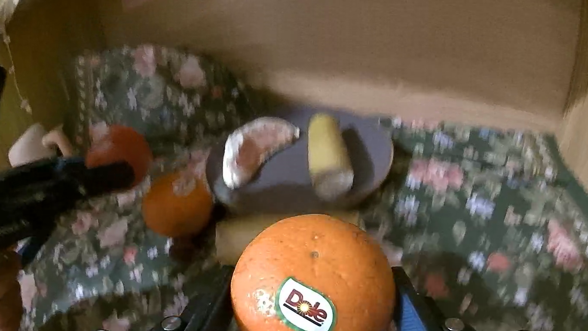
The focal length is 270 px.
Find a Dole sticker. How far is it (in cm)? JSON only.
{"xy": [312, 295], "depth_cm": 8.2}
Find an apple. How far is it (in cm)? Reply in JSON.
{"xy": [123, 149], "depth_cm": 13.5}
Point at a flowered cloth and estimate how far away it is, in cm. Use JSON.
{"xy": [490, 222], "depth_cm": 19.6}
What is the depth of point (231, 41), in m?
0.32
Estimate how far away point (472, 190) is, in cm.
22.4
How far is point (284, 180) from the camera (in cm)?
25.5
